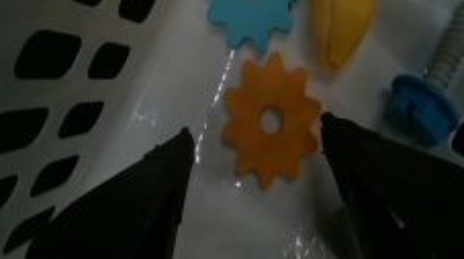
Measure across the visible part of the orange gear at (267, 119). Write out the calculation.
Physical span ≈ 4.2 cm
Edges: (232, 118), (312, 122)
Span in the image = √((312 - 232)² + (122 - 118)²) = 80 px
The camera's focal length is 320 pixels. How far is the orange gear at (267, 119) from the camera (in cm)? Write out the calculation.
Depth = focal length × physical span / span in the image = 320 × 4.2 / 80 = 16.8 cm
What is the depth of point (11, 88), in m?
0.101
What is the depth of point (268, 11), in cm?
16.6
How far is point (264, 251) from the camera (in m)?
0.179
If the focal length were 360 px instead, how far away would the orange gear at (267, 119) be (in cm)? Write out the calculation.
Depth = focal length × physical span / span in the image = 360 × 4.2 / 80 = 18.9 cm
